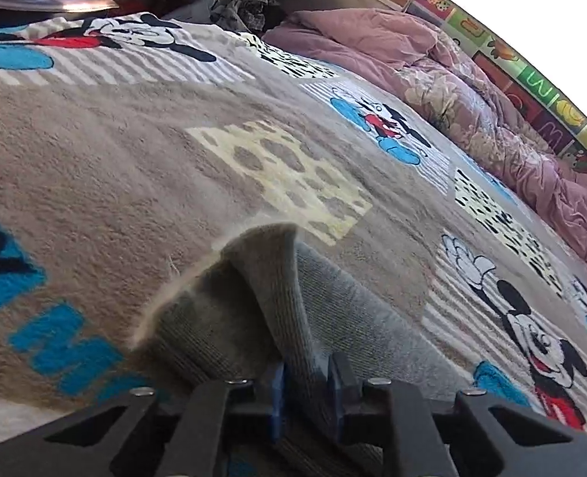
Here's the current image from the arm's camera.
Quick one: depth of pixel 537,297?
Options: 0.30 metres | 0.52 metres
0.52 metres
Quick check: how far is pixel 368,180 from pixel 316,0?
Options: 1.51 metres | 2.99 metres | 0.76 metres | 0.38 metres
1.51 metres
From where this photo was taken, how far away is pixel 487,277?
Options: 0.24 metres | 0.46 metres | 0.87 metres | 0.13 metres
0.46 metres
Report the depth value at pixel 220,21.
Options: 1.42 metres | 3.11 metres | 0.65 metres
1.42 metres
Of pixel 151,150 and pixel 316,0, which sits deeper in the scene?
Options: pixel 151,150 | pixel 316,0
pixel 316,0
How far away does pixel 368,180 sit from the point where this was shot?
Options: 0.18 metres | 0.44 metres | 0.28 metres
0.44 metres
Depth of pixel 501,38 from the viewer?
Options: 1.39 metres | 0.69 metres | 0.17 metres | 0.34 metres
1.39 metres
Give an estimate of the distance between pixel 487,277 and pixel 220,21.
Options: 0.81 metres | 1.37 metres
1.37 metres
